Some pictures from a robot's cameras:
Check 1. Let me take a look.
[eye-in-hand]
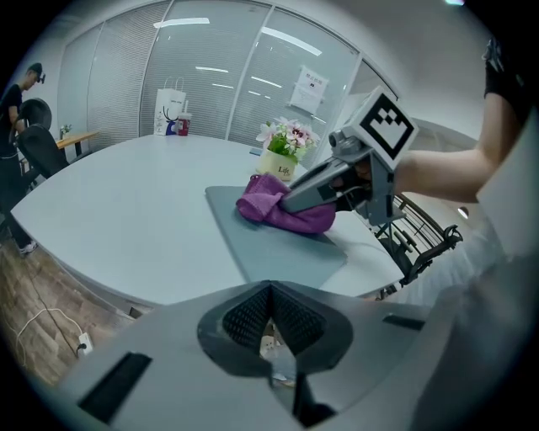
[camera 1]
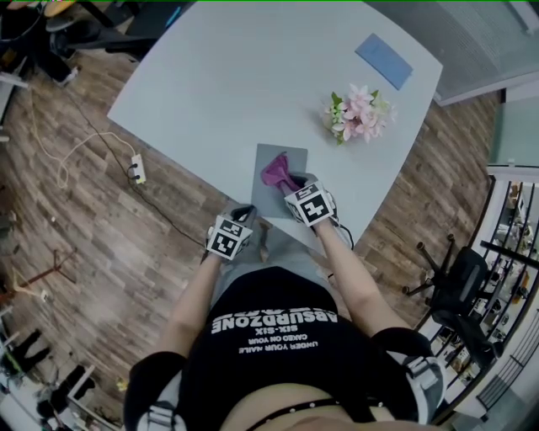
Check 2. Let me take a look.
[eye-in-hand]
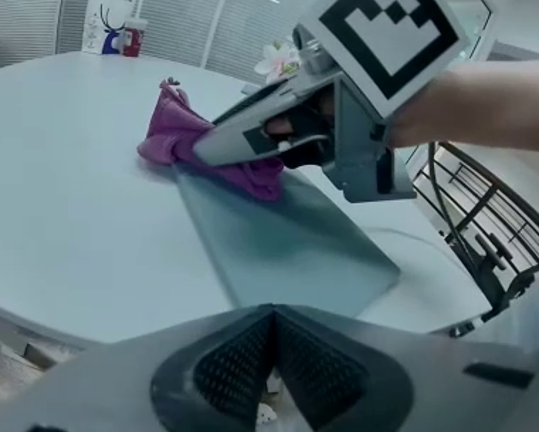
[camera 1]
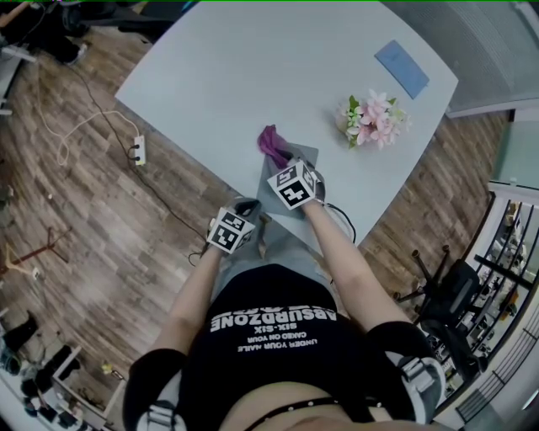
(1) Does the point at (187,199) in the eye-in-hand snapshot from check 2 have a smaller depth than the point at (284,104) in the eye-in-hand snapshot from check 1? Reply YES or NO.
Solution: YES
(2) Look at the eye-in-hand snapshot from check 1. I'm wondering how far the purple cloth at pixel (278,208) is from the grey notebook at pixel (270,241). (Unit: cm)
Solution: 5.0
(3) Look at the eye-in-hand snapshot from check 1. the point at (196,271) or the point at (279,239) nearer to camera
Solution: point at (196,271)
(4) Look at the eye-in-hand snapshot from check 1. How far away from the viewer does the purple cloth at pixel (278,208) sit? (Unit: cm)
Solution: 18.2
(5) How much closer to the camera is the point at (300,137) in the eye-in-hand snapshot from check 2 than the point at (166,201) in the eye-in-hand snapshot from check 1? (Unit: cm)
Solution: 3.0
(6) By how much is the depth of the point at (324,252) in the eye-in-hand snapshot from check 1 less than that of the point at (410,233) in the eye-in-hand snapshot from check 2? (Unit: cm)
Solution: 10.7
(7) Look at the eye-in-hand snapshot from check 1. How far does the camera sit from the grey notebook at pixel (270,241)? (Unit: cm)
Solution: 16.1
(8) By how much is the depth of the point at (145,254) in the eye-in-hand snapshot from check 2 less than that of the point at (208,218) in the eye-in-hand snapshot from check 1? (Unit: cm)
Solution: 4.6
